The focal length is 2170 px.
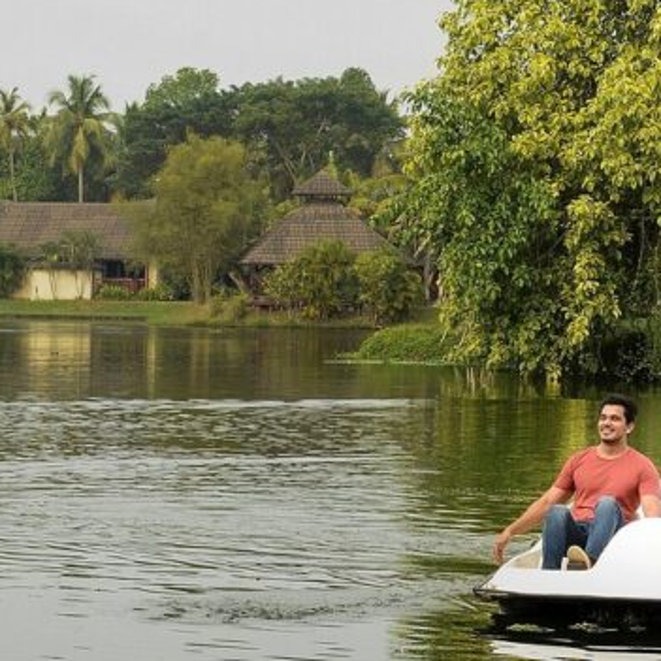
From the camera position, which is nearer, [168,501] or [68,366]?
[168,501]

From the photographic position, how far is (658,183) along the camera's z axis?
41.3m

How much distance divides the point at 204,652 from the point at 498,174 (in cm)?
3269

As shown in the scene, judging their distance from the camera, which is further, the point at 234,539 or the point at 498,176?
the point at 498,176

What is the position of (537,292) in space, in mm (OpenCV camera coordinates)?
(4280, -778, 44919)

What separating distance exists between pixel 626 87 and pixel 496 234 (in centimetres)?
520

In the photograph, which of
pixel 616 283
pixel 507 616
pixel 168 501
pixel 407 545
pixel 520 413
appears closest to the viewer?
pixel 507 616

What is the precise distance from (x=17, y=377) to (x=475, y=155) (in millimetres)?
11531

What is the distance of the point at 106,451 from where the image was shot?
1098 inches

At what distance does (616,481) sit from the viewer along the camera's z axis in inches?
550

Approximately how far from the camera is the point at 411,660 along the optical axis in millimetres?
12205

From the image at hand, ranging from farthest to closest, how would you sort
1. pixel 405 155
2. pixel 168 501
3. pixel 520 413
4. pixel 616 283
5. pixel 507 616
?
pixel 405 155 → pixel 616 283 → pixel 520 413 → pixel 168 501 → pixel 507 616

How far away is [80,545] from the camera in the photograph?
1771 centimetres

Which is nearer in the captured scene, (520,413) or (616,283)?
(520,413)

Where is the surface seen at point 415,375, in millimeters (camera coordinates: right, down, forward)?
(1974, 1052, 50601)

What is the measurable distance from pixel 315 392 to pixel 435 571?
26.3 meters

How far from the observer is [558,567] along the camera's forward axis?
13.5 meters

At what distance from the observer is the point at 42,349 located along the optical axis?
65.9 metres

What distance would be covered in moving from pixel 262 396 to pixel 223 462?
48.6 feet

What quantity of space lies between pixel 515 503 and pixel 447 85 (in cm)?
2542

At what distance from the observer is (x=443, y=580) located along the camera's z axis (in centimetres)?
1567

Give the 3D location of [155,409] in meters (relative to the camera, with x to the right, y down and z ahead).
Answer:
(-2.99, 1.35, 37.07)

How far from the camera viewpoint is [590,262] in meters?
43.2
